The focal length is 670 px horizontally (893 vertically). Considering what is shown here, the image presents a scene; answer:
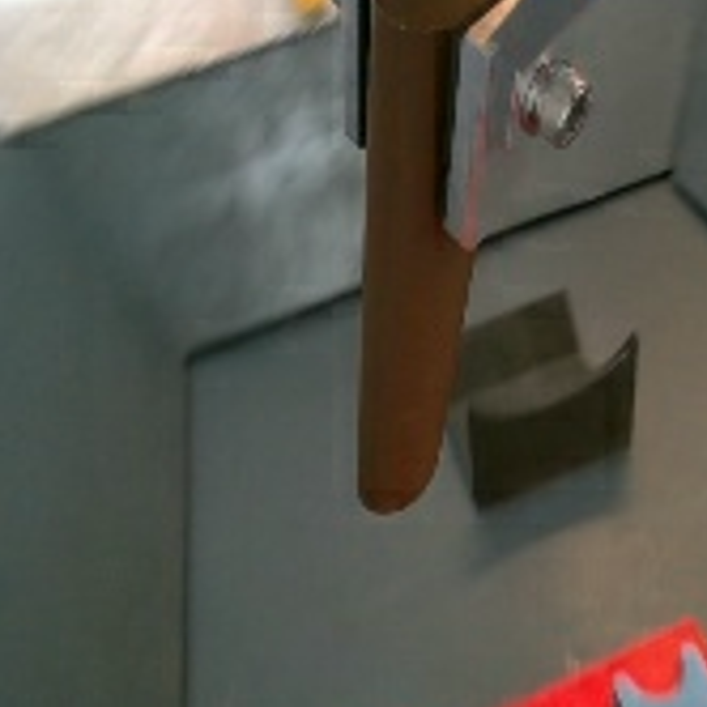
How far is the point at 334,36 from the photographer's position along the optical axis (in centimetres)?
66.0

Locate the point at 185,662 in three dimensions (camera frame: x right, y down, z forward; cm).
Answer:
(-10.9, 15.0, 44.9)

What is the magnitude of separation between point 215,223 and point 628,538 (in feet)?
1.367

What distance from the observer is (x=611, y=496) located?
454 millimetres

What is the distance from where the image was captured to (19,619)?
386 millimetres

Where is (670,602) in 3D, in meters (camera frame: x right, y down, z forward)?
(0.193, 0.113, 0.402)

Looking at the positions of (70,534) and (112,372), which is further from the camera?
(112,372)

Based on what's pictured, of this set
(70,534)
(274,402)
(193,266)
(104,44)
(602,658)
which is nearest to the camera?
(602,658)

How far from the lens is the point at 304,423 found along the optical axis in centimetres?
55.8

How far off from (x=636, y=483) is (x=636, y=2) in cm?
41.7

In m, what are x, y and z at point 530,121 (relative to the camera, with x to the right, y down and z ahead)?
(0.029, -0.029, 0.108)

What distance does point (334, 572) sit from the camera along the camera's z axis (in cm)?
46.7

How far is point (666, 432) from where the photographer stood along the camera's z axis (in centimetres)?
47.4

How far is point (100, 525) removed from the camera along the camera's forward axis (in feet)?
1.502

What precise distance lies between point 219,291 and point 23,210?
174 mm

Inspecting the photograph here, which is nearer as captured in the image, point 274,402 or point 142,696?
point 142,696

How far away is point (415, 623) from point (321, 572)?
7.4cm

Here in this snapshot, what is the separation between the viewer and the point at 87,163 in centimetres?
64.7

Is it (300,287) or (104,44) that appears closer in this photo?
(300,287)

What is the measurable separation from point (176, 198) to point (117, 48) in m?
0.178

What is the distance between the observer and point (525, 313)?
1.733ft

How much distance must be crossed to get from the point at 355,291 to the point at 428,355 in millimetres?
473

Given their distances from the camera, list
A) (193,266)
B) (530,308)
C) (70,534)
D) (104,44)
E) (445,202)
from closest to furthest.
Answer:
(445,202) < (70,534) < (530,308) < (193,266) < (104,44)
